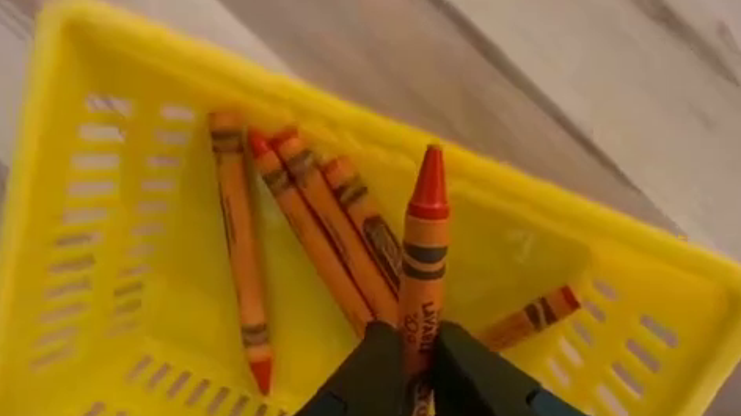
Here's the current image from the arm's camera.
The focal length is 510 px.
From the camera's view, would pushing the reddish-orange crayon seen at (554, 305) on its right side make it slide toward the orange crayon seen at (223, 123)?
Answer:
Yes
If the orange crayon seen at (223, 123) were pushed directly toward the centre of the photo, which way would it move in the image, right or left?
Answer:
Right
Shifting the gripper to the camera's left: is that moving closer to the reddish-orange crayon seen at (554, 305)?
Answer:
No
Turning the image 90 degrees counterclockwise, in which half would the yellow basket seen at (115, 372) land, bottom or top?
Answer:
Bottom
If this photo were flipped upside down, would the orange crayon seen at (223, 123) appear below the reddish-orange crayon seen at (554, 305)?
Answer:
Yes
